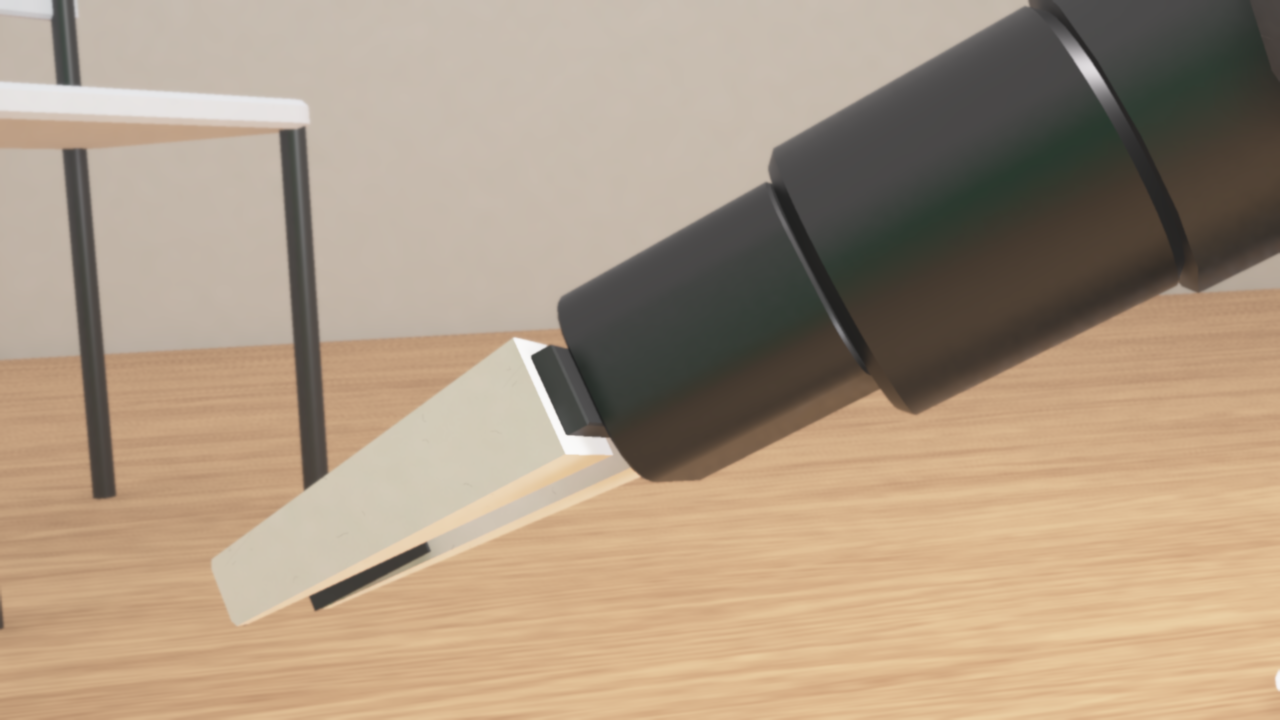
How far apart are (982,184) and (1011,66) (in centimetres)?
2.6

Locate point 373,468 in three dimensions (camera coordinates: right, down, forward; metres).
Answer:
(-0.061, 0.025, 0.298)

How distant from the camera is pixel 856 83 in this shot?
375.4cm

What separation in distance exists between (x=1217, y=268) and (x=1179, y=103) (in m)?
0.040

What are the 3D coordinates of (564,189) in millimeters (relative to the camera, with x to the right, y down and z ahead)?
(-208, -470, 3612)

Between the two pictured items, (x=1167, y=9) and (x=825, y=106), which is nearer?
(x=1167, y=9)

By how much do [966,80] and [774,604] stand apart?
87.7 cm

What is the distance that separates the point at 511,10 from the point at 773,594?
8.839 ft

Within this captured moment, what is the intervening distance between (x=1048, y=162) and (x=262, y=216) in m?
3.388

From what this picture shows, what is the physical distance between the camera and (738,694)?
0.908m

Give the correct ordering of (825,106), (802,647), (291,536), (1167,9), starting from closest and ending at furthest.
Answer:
1. (1167,9)
2. (291,536)
3. (802,647)
4. (825,106)

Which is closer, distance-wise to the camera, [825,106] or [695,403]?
[695,403]

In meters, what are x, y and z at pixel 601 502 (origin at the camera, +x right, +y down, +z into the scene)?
(-0.044, 0.164, 1.508)

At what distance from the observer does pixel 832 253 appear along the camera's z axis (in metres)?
0.270

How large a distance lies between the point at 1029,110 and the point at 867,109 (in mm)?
36

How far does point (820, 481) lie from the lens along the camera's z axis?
1576 mm

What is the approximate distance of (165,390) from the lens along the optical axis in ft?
8.655

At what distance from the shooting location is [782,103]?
3.715 metres

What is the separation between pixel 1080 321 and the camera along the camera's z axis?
0.279 metres

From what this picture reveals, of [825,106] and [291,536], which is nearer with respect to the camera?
[291,536]

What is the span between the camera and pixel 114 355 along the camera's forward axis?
3365mm

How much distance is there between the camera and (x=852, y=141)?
27.8 centimetres

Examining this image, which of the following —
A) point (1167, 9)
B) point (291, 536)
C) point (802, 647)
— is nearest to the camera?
point (1167, 9)
